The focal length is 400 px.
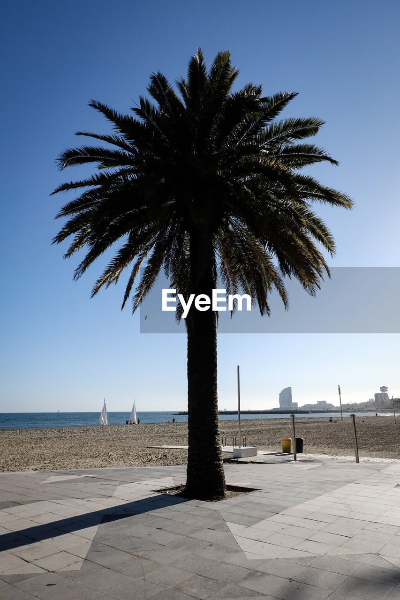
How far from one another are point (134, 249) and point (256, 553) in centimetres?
653

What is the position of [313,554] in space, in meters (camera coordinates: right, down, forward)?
(1.41, 3.18, 5.04)

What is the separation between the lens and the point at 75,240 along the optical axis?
10469mm

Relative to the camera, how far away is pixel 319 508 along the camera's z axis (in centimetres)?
735

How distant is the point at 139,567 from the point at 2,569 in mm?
1602

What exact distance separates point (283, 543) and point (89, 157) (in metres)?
8.37

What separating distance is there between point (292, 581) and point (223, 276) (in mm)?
8475

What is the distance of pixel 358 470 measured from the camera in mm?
12328

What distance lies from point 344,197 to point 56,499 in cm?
941

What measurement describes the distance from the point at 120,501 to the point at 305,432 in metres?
32.7

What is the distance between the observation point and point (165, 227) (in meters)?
9.34

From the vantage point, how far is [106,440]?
3284 centimetres

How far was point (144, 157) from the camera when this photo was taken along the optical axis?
8.30m

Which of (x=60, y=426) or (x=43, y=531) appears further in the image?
(x=60, y=426)

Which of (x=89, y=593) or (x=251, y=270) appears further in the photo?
(x=251, y=270)

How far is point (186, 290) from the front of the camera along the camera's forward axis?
851 centimetres

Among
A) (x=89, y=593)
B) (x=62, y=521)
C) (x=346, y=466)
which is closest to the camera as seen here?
(x=89, y=593)

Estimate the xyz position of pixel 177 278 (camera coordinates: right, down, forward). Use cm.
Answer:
(-51, -49, 910)

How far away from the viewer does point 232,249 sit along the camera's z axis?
9562mm

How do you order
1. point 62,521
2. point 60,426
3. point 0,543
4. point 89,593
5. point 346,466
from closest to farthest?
point 89,593
point 0,543
point 62,521
point 346,466
point 60,426

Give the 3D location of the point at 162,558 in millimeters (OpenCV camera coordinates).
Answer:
(-459, 3163, 4941)

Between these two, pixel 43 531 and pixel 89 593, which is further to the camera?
pixel 43 531

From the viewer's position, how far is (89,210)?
9.32 metres
